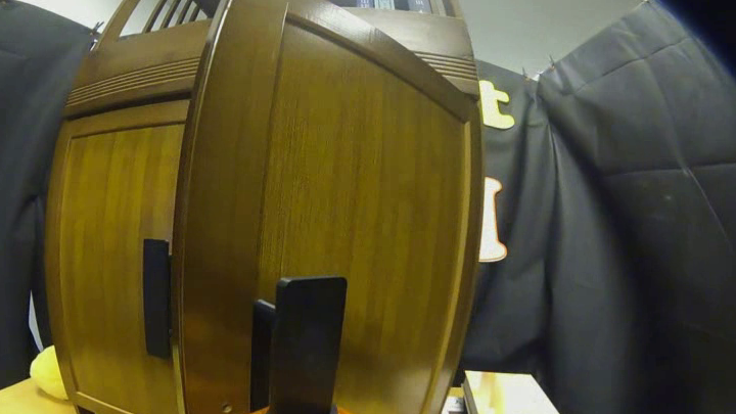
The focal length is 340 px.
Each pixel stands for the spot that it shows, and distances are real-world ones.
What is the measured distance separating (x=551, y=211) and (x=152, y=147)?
1.160 meters

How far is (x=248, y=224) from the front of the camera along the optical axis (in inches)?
5.31

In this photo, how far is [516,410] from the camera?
1.489 ft

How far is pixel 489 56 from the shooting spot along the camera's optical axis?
4.293ft

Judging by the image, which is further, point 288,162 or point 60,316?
point 60,316

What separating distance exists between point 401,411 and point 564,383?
809 mm

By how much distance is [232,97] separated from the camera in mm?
129

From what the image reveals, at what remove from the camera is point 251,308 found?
0.131m

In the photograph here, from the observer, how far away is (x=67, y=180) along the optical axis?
306 millimetres

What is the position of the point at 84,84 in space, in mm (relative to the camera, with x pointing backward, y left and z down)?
(-321, 392, -245)

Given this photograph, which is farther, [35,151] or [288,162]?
[35,151]

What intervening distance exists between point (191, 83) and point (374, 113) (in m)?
0.258

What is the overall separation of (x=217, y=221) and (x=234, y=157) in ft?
0.105

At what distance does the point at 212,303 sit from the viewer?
0.386ft

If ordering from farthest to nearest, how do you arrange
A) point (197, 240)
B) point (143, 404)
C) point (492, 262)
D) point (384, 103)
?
point (492, 262), point (143, 404), point (384, 103), point (197, 240)

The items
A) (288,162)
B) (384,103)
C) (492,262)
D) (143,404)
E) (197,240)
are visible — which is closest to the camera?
(197,240)

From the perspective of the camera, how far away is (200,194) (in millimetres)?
117

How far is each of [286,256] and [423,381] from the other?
24.8 centimetres

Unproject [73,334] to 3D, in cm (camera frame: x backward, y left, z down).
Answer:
(-28.5, 40.9, 18.3)

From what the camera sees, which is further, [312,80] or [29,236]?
[29,236]

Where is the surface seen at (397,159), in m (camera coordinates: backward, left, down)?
(-0.229, -0.021, -0.038)

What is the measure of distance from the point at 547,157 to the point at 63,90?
5.605ft

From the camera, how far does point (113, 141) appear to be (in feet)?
1.037
